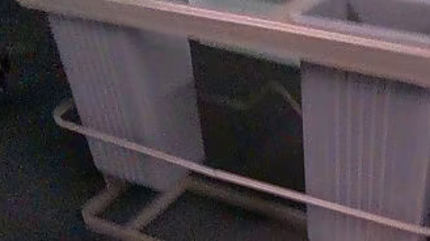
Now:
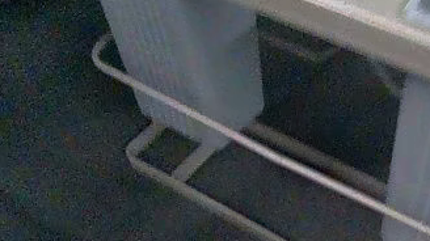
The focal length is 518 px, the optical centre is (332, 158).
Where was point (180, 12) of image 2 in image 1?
[129, 60]
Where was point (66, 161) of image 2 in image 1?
[25, 227]
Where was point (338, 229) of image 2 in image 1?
out of view
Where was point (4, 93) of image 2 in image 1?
out of view
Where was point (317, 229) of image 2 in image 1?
out of view
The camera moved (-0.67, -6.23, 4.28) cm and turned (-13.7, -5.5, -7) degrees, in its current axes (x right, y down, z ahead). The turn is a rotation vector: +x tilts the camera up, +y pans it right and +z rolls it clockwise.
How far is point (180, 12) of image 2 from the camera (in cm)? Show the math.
Match in image 1: (129, 60)
Lens distortion: small
Without the rotation = (129, 60) rotated by (13.7, 5.5, 7) degrees = (192, -94)
Shift in y = -94 - 12 = -106 px
Pixels from centre = -94 - 158 = -252 px
Depth = (focal length * move down - pixels from centre * move ahead) / shift = (518 * (-6.23) - (-252) * 4.28) / (-106) = (-3227.14 - (-1078.56)) / (-106) = -2148.58 / (-106) = 20.3 cm
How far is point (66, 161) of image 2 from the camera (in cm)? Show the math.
Match in image 1: (25, 227)
Lens distortion: small
Without the rotation = (25, 227) rotated by (13.7, 5.5, 7) degrees = (89, 69)
Shift in y = 69 - 161 = -92 px
Pixels from centre = 69 - 158 = -89 px
Depth = (focal length * move down - pixels from centre * move ahead) / shift = (518 * (-6.23) - (-89) * 4.28) / (-92) = (-3227.14 - (-380.92)) / (-92) = -2846.22 / (-92) = 30.9 cm
